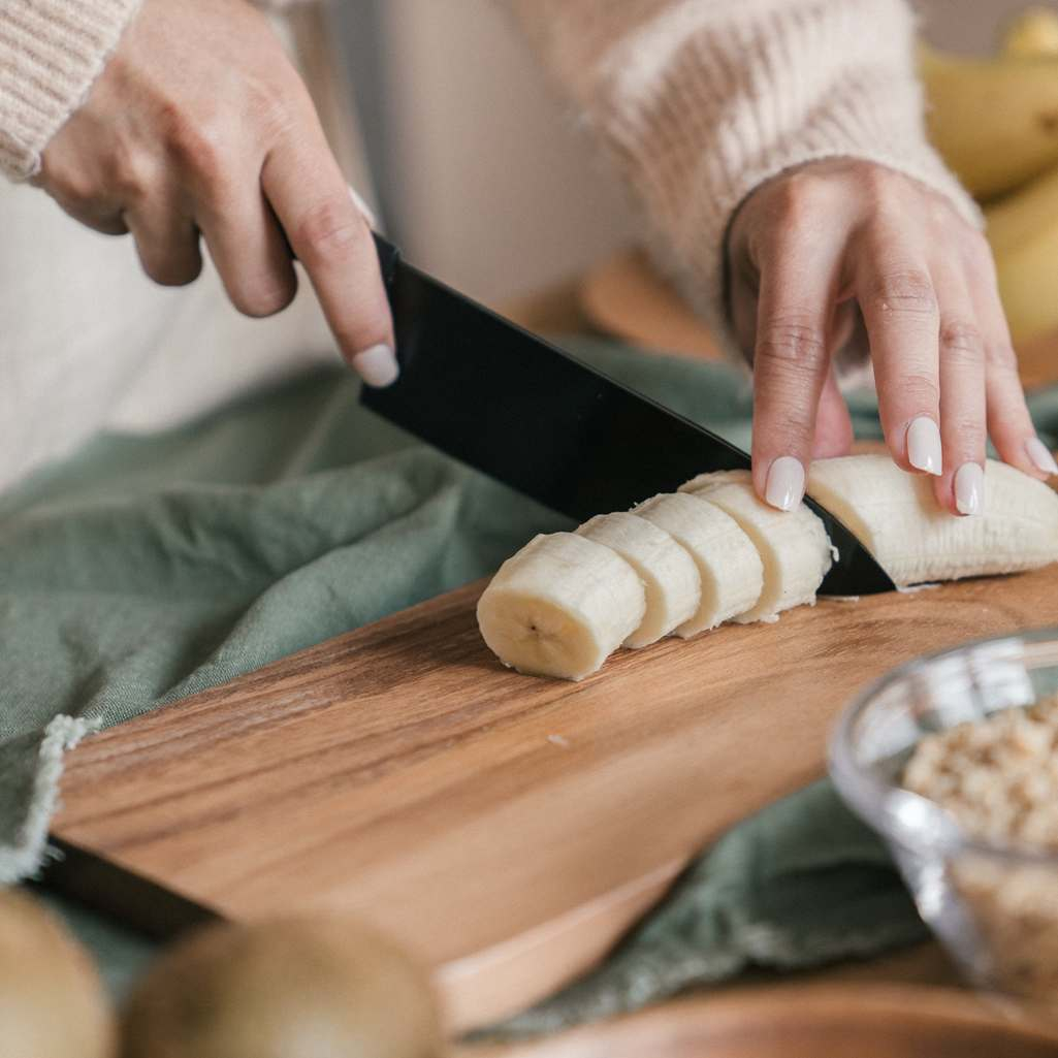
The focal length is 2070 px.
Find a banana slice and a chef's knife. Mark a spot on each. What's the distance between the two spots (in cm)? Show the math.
Banana slice: pixel (559, 606), depth ≈ 53.1 cm
Chef's knife: pixel (551, 418), depth ≈ 60.7 cm
Difference in the image plane ≈ 5.2 cm
Depth difference = 60.7 − 53.1 = 7.6 cm
Straight-line distance = √(difference in the image plane² + depth difference²) = √(5.2² + 7.6²) = 9.2 cm
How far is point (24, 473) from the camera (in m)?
0.758
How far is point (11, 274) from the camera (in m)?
0.758
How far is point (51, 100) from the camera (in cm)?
57.4
